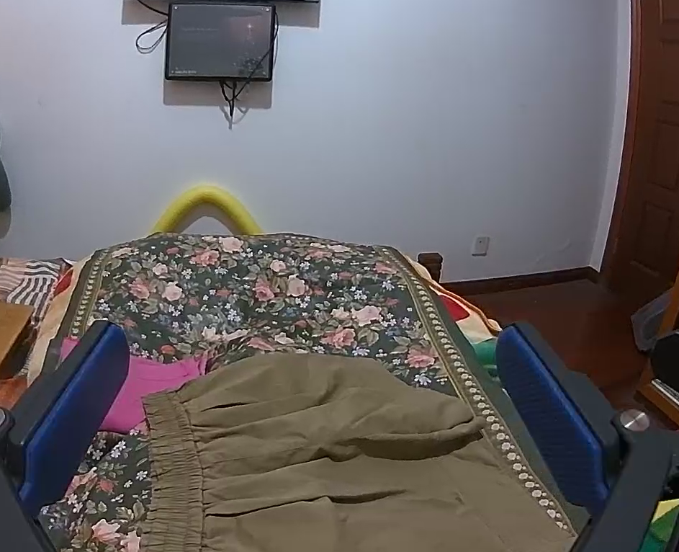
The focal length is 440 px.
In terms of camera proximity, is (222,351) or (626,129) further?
(626,129)

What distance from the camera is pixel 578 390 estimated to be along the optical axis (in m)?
0.087

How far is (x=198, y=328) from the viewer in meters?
0.833

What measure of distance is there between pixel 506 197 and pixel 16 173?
2.233 m

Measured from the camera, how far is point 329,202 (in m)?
1.817

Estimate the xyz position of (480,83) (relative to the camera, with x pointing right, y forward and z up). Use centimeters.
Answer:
(64.6, 177.3, 83.5)

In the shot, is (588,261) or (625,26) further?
(588,261)

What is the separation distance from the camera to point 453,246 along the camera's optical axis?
2.073m

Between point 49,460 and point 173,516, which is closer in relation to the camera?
point 49,460

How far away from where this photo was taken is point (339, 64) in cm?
159.1

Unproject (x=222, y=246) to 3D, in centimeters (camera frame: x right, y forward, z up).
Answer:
(-27.1, 100.1, 6.4)

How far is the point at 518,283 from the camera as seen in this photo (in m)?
2.277

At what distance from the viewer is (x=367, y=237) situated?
1.931 meters

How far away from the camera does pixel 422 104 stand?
1.747 metres

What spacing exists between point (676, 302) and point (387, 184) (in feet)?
4.151

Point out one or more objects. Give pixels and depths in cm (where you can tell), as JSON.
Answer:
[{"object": "folded pink garment", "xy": [143, 384]}, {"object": "floral bedspread", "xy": [253, 296], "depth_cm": 91.3}]

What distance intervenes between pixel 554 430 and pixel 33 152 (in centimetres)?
189.5

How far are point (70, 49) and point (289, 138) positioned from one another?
95.5 cm
